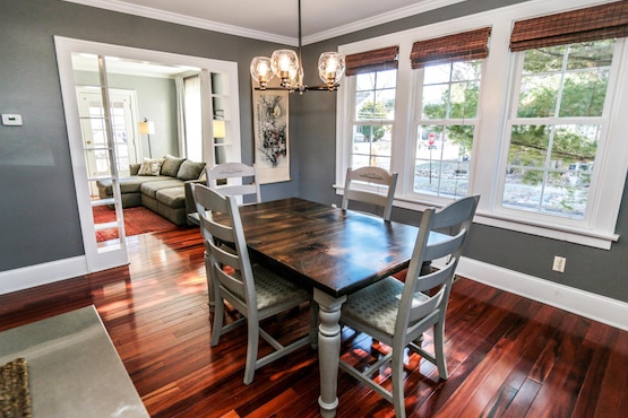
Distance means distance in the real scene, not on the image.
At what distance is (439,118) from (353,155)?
1.12m

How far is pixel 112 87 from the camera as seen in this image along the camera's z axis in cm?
644

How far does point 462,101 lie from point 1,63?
12.4 ft

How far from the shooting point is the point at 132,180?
575 centimetres

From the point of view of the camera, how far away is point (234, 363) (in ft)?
6.49

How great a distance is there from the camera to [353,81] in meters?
3.85

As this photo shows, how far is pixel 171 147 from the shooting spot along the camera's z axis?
24.2 feet

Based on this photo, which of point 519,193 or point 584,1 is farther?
point 519,193

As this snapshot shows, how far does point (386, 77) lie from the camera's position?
3.55 m

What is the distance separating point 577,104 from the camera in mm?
2438

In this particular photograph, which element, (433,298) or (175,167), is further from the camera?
(175,167)

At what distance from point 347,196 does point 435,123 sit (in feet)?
4.03

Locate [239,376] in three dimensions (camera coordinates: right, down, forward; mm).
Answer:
(-422, 942, 1876)

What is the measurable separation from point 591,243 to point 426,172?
140cm

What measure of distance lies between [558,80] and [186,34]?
337cm

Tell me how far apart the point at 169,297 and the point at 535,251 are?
297 cm

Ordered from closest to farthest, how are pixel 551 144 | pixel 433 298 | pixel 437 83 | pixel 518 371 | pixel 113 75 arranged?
pixel 433 298 < pixel 518 371 < pixel 551 144 < pixel 437 83 < pixel 113 75

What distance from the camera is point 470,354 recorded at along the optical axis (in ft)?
6.91

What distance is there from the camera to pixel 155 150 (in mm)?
7194

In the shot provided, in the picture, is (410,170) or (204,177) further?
(204,177)

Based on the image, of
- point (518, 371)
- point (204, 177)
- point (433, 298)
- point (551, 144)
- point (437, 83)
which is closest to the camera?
point (433, 298)

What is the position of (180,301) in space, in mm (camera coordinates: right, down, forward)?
(-1070, 734, 2642)

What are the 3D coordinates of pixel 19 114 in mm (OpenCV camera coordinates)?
(-2376, -764, 2601)
